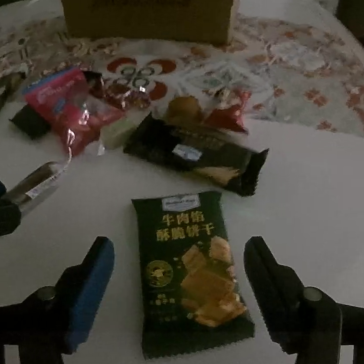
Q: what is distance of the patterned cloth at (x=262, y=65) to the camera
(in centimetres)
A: Approximately 26.4 cm.
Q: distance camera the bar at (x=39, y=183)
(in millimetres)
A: I'd say 127 mm.
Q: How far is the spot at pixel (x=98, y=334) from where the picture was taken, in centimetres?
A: It's roughly 11.5 cm from the lens.
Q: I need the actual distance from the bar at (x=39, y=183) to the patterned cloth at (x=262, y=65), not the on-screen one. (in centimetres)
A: Best guess: 24.8 cm.
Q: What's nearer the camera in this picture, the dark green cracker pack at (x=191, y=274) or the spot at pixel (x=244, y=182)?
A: It looks like the dark green cracker pack at (x=191, y=274) is nearer.
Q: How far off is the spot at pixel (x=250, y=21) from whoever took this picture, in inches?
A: Roughly 14.0 in.
